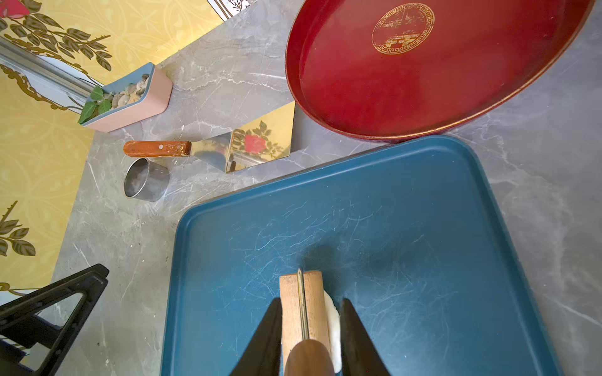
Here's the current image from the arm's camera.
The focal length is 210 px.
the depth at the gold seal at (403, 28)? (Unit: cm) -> ~25.8 cm
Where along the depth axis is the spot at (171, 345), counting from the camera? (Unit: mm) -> ~266 mm
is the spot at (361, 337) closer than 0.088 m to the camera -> yes
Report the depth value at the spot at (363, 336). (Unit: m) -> ~0.067 m
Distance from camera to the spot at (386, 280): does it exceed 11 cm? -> yes
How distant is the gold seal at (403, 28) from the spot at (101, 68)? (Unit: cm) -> ~75.4 cm
